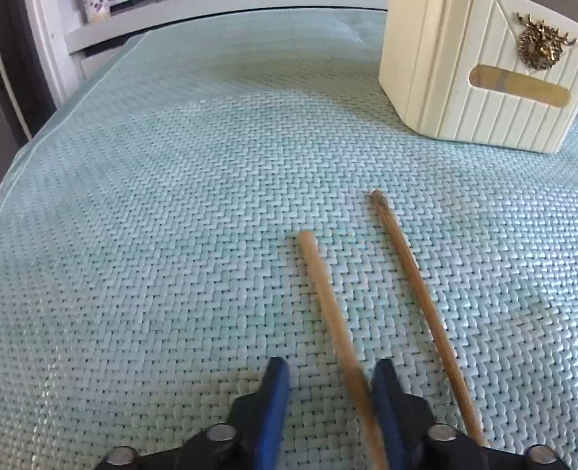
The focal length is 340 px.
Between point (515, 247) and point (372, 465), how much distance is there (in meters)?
0.139

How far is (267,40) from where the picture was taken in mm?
411

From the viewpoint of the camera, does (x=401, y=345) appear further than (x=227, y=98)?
No

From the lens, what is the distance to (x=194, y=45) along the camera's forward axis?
0.421 m

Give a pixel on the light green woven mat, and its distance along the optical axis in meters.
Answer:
(112, 249), 0.173 meters

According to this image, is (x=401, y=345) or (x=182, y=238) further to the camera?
(x=182, y=238)

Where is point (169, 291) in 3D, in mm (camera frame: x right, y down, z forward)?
(-57, 25, 152)

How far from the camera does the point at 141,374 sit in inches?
4.92

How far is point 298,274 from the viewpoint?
154 mm

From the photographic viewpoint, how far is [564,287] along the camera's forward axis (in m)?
0.140

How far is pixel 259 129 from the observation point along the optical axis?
0.245 meters

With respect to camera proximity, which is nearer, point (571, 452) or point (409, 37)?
point (571, 452)

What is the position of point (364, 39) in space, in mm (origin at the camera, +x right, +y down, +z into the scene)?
(97, -282, 417)

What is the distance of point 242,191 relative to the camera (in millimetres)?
195

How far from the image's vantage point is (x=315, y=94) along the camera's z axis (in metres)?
0.278

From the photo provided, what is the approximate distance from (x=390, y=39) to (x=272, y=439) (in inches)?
11.77

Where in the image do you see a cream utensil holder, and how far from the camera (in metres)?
[485, 79], 0.187 metres

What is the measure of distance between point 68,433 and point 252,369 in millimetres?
92

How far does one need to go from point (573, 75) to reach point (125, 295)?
0.328 meters
